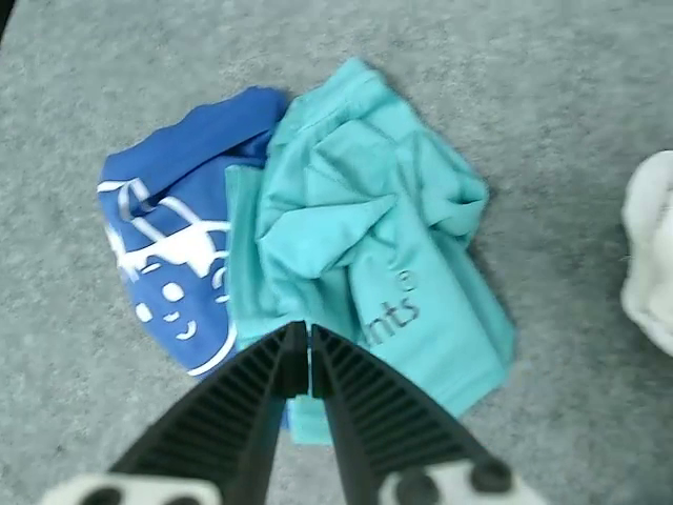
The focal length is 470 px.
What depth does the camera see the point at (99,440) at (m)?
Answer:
about 0.325 m
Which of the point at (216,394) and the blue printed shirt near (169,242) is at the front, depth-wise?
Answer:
the point at (216,394)
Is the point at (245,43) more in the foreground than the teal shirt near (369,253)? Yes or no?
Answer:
no
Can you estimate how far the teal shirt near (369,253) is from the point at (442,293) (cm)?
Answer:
about 4.5 cm
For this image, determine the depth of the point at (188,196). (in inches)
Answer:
about 10.7 in
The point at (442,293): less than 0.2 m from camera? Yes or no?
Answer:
no
